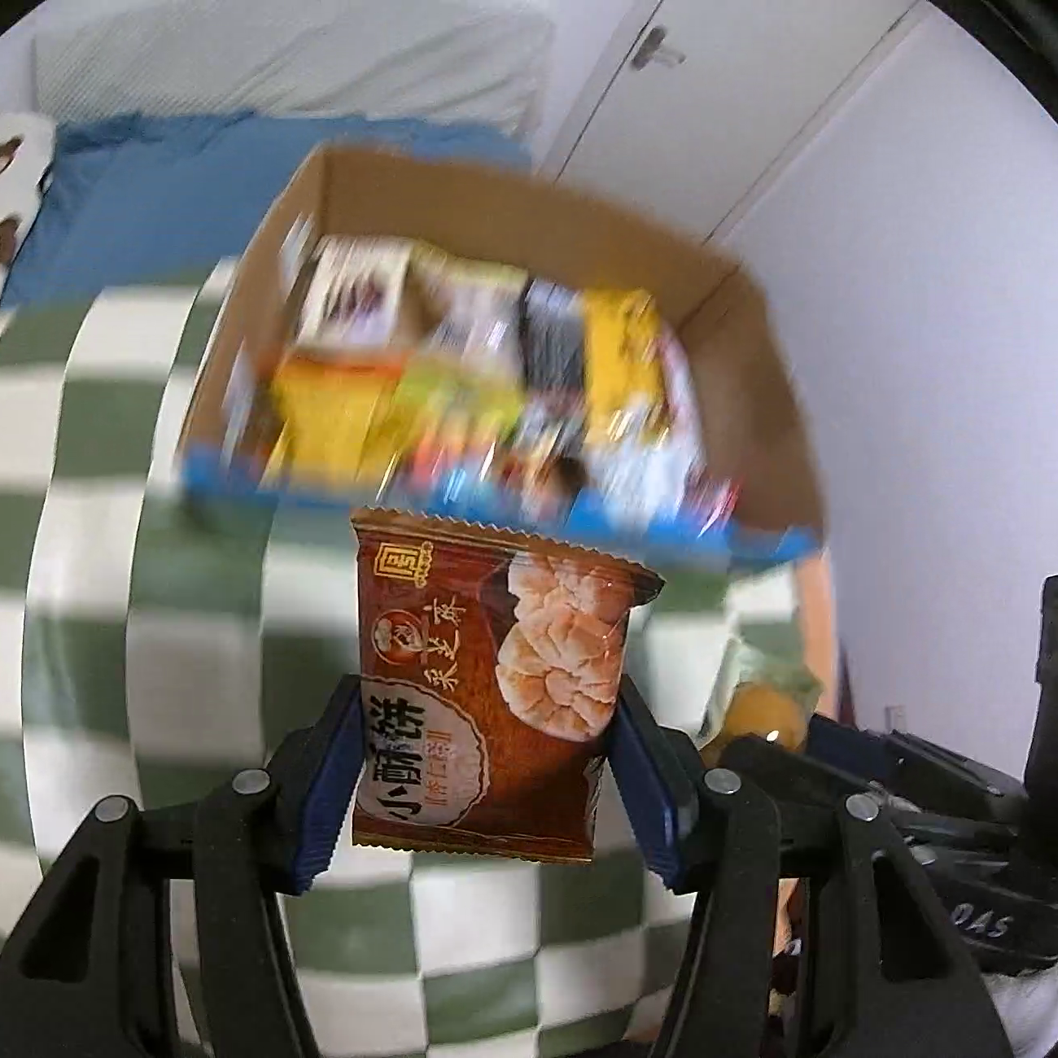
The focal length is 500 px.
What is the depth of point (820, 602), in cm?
40.4
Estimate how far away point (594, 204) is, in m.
0.30
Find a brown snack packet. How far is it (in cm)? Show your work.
Pixel: (490, 637)
Edge pixels: (361, 676), (613, 705)
Span in the image = √((613 - 361)² + (705 - 676)²) = 254 px
True span ≈ 5.3 cm
Distance from the camera = focal length · true span / span in the image = 500 · 5.3 / 254 = 10.4 cm
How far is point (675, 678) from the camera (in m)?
0.33
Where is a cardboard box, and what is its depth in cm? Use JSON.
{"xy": [549, 229], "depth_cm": 32.4}
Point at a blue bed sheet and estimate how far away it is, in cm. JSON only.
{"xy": [146, 196], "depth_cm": 69.3}
